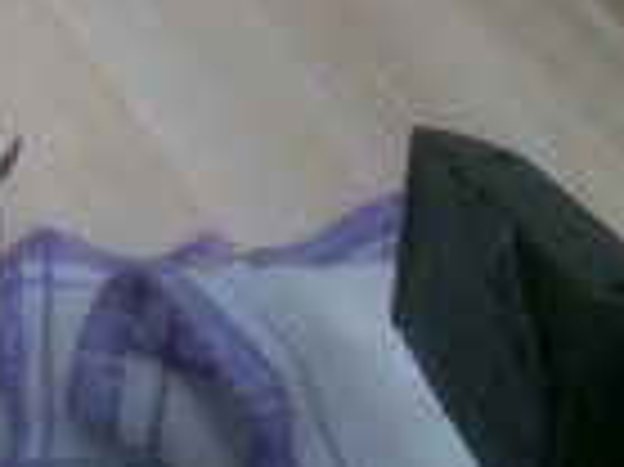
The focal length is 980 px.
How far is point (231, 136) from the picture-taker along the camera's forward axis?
0.187 meters

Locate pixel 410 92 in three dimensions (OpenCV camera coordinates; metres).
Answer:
(0.019, -0.029, 0.201)

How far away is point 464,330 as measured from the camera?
9.3 centimetres

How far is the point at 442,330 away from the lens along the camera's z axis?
0.322 ft

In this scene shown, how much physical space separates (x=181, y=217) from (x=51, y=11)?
0.164 ft

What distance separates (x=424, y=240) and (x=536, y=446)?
0.087ft

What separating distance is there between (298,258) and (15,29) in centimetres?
7.0

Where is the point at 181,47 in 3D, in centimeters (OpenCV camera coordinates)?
(-2.6, -3.7, 19.1)

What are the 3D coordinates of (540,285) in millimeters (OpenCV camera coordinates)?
(17, 4, 81)

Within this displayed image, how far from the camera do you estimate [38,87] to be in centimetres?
17.9

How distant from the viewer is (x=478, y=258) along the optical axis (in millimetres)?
90

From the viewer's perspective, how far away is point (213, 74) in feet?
0.625

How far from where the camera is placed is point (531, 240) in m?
0.082

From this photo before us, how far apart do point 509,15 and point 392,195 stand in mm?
52

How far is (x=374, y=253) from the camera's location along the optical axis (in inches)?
7.14

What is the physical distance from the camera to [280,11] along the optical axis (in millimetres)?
200

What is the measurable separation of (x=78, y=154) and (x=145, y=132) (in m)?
0.014

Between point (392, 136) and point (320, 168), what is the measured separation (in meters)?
0.017
